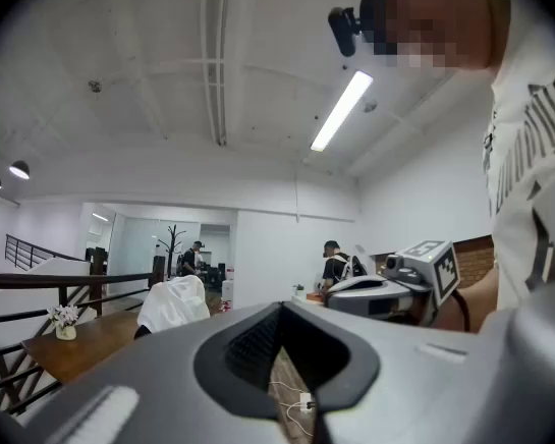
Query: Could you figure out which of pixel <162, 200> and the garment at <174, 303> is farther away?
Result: pixel <162, 200>
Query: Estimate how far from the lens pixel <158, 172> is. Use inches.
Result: 92.7
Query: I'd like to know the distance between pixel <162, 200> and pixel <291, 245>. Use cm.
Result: 240.1
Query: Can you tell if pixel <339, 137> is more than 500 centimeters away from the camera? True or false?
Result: False.
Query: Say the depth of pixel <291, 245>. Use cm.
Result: 264.7
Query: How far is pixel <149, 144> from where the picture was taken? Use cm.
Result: 240.4
